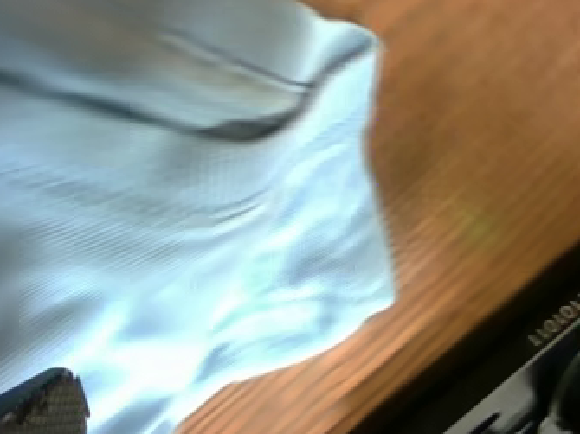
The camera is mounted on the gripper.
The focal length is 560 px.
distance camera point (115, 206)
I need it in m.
0.145
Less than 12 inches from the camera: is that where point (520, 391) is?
yes
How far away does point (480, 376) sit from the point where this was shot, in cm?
20.8
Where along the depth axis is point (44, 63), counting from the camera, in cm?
12.4
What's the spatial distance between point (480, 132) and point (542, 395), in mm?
97
